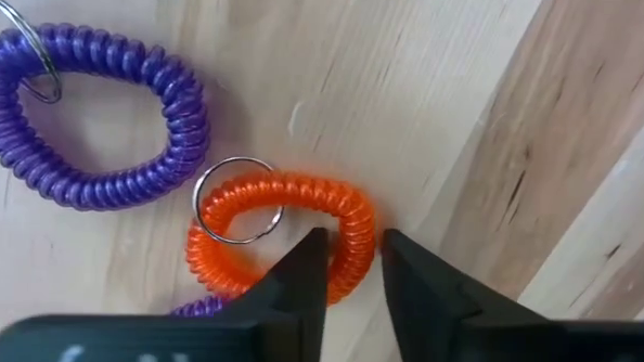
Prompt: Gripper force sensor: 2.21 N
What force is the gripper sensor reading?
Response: 2.21 N

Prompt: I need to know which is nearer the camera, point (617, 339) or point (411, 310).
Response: point (617, 339)

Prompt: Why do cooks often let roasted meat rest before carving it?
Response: Resting helps the meat hold on to its juices when it is cut.

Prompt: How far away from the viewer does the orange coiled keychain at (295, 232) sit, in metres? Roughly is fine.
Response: about 0.10 meters

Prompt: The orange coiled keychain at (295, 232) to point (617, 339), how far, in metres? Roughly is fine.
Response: about 0.07 meters

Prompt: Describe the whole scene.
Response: Shiny plastic coil keychains, one orange and the others purple, lie on a light wooden surface with darker brown patches. The dark jaws of a gripper reach in from the bottom, around the right side of the orange coil.

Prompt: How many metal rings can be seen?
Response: Two metal rings can be seen.

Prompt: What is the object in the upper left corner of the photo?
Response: It is a purple coiled keychain with a metal ring on it.

